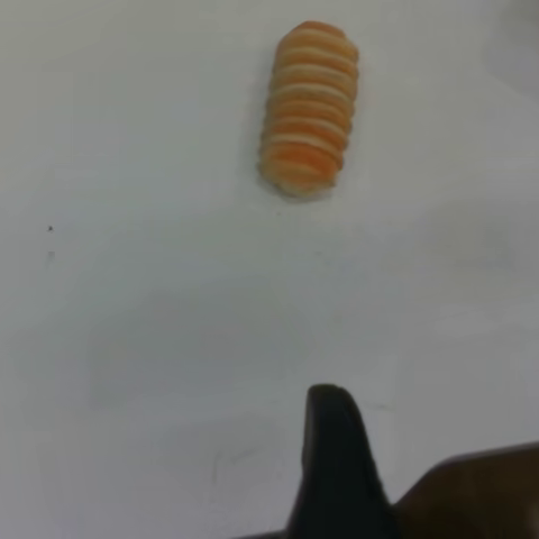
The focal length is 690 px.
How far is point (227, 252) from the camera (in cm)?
46.8
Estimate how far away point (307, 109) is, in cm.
44.5
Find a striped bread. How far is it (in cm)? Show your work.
Pixel: (312, 92)
Endpoints: (296, 196), (323, 24)
Span in the image = sqrt((323 - 296)^2 + (196 - 24)^2) = 174 px
Real span: about 11.6 cm
Distance = focal length * real span / span in the image = 690 * 11.6 / 174 = 46.0 cm
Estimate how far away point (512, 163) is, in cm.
49.1
